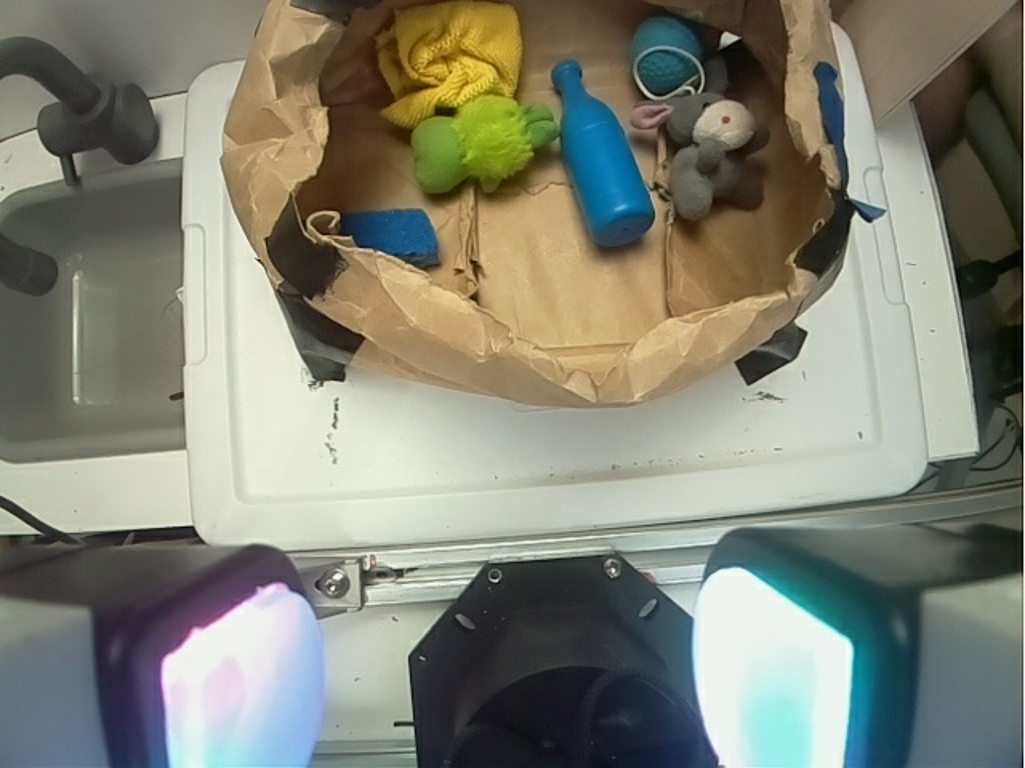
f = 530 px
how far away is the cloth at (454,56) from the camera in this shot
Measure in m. 0.264 m
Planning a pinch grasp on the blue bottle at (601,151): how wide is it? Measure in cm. 3.3 cm
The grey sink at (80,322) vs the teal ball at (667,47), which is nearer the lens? the teal ball
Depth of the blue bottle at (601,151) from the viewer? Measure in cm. 26.2 cm
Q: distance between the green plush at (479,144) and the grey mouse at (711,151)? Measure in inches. 4.5 in
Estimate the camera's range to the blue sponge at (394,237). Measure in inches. 10.6 in
